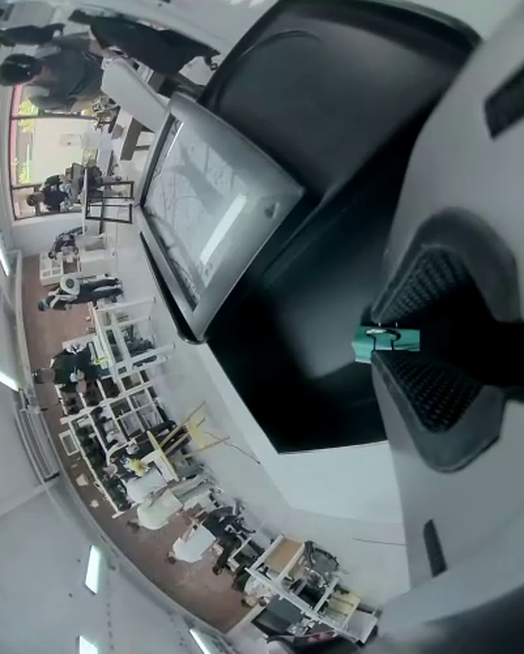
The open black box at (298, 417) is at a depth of 7.1 inches.
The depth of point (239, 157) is 2.9 inches.
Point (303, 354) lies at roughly 7.0 inches from the camera.
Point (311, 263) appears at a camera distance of 6.0 inches.
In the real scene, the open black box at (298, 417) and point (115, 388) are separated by 181.6 inches, point to point.
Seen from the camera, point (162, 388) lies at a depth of 128.4 inches.
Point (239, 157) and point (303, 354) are 6.1 inches apart.
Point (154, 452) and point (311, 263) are 86.6 inches apart.
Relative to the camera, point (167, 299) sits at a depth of 6.4 inches.
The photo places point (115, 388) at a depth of 136.0 inches.
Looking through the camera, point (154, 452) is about 62.8 inches away.
